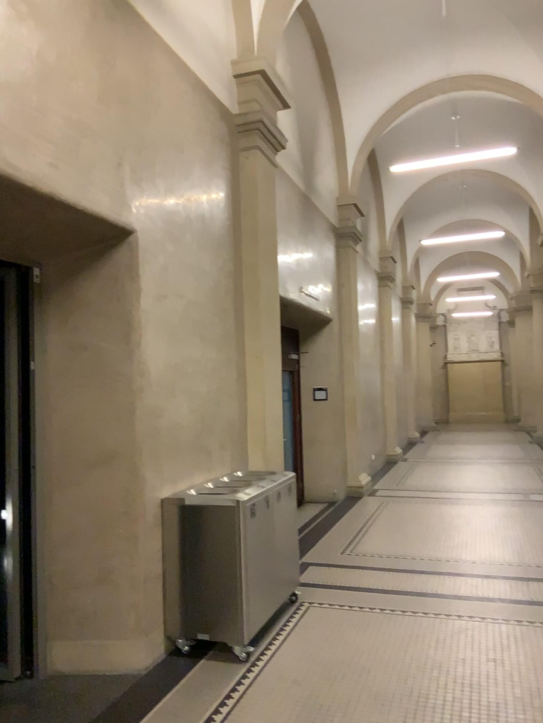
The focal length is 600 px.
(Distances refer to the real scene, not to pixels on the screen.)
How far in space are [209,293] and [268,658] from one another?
2.69 metres

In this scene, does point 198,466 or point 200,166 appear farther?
point 200,166

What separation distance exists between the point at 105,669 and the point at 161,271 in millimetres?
2543

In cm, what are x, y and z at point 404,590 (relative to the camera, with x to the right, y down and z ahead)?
(106, 186, 474)

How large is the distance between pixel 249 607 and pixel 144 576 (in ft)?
2.28

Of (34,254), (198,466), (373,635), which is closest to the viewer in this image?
(34,254)

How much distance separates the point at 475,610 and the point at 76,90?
429 cm

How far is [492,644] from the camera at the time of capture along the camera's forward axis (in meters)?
3.82

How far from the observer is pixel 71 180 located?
3.23 metres

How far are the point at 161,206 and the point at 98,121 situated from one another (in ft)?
2.62

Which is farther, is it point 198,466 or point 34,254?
point 198,466

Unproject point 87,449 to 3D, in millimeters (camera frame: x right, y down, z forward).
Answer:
(-1139, 596, 3754)

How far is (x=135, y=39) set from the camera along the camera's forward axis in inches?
157

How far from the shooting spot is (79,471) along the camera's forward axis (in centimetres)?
375

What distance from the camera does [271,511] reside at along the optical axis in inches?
173

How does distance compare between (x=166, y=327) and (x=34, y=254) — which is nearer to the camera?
(x=34, y=254)

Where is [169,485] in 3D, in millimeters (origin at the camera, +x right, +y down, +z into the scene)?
(-693, 911, 4145)

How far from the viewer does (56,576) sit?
146 inches

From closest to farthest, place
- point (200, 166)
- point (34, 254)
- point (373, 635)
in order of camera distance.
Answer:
1. point (34, 254)
2. point (373, 635)
3. point (200, 166)

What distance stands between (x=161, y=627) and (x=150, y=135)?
3.24m

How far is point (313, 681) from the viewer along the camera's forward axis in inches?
136

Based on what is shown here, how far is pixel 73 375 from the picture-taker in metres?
3.78

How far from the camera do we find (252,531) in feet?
12.9
